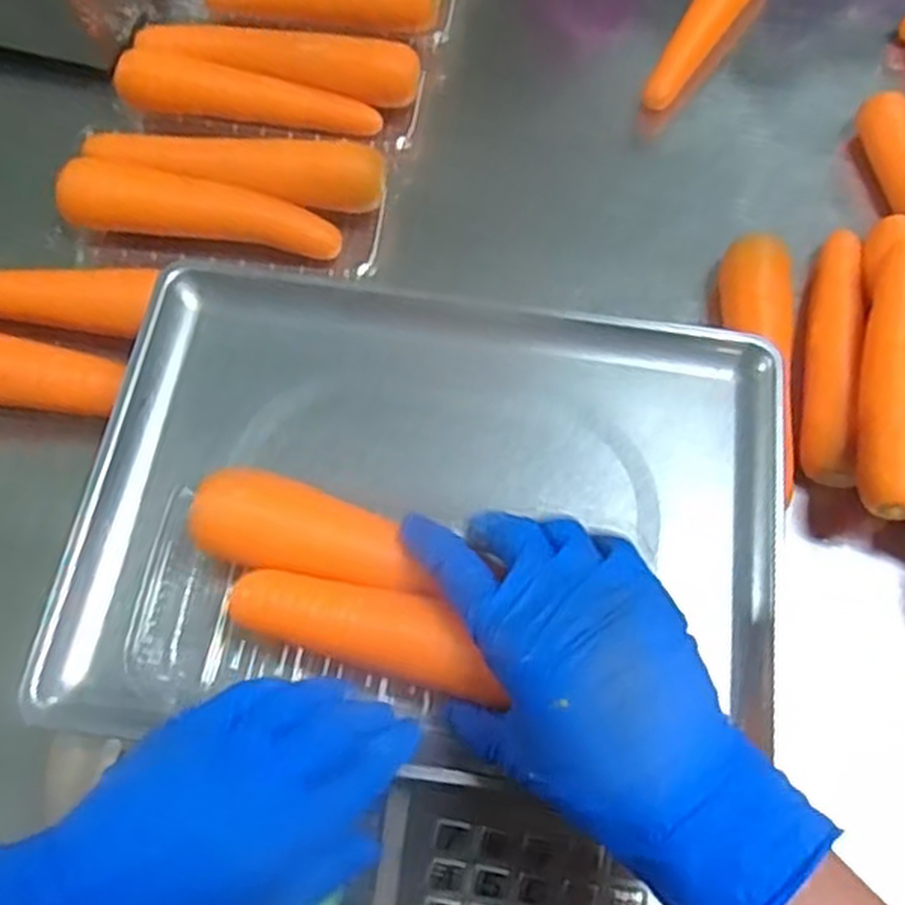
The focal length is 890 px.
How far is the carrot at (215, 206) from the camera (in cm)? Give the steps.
Endpoints: (54, 188), (341, 236)
Physical size ~ 19.4 cm
Size in the image = sqrt((341 - 54)**2 + (236 - 188)**2) = 291 px
Depth = focal length * physical size / size in the image = 890 * 19.4 / 291 = 59.3 cm
